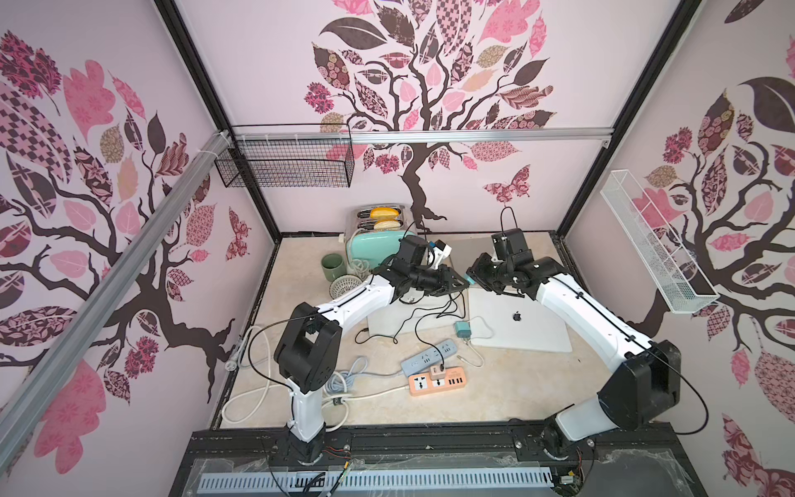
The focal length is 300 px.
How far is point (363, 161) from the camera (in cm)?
103.4
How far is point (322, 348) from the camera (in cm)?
48.6
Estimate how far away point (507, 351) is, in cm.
91.5
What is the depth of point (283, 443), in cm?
75.4
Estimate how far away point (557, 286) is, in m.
0.546
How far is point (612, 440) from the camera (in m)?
0.771
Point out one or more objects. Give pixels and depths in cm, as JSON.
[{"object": "green ceramic cup", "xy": [333, 266], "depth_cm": 105.6}, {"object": "white wire shelf", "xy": [637, 223], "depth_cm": 87.3}, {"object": "front orange bread slice", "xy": [382, 224], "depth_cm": 100.0}, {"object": "white usb cable", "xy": [468, 339], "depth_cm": 93.0}, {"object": "pink charger on orange strip", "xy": [435, 373], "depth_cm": 80.6}, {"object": "black wire basket", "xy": [320, 153], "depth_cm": 95.2}]
